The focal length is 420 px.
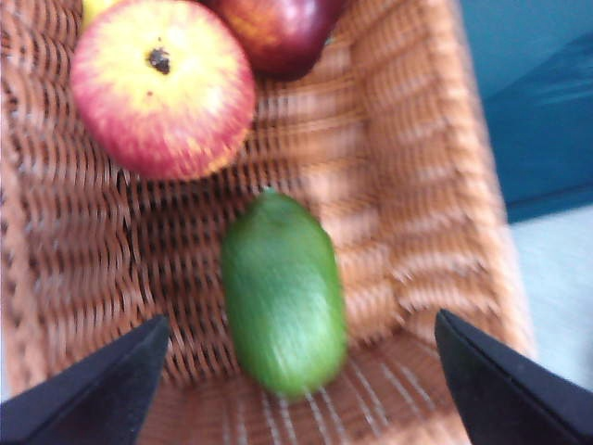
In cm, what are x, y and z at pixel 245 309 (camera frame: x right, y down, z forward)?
(-2.3, 3.4, 16.7)

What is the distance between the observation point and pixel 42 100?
174 mm

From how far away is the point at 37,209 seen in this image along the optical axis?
16.2 centimetres

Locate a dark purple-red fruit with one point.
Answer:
(279, 31)

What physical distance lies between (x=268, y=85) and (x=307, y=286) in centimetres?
12.1

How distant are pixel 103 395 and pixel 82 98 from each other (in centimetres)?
11.2

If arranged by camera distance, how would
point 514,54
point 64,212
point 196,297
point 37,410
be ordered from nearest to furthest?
point 37,410 → point 64,212 → point 196,297 → point 514,54

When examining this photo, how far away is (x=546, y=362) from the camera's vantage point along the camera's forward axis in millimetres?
243

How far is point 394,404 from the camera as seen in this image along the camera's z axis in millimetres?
180

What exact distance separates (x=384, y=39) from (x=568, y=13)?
0.145 meters

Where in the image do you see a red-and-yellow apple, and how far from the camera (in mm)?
(162,88), 151 mm

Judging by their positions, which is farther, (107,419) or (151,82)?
(151,82)

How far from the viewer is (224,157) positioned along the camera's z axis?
0.176m

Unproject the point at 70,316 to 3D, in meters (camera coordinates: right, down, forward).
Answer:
(-0.093, 0.037, 0.168)

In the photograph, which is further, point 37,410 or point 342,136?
point 342,136

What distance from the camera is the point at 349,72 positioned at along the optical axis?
0.778 ft

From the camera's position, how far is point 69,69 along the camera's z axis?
191 millimetres

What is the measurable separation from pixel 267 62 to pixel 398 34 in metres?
0.066

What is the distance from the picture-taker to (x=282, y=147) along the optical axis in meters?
0.229

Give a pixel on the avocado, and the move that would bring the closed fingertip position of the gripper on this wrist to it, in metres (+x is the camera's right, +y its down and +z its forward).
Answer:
(283,295), offset (-0.009, -0.002, 0.039)
